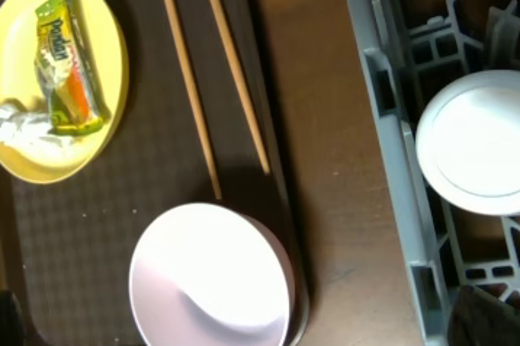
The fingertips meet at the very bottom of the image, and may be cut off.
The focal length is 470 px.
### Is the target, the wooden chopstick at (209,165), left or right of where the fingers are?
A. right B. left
B

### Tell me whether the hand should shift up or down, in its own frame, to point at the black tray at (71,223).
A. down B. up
A

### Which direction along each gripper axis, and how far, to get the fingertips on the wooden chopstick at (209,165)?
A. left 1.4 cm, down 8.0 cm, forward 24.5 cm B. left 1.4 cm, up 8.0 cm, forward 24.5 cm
A

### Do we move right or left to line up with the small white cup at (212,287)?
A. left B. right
A

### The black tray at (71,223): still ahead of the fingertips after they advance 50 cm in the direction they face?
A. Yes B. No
B

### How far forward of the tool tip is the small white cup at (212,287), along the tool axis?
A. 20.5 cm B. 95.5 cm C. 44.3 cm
A

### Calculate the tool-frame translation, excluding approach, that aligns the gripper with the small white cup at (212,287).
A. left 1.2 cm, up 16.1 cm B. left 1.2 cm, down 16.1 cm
B

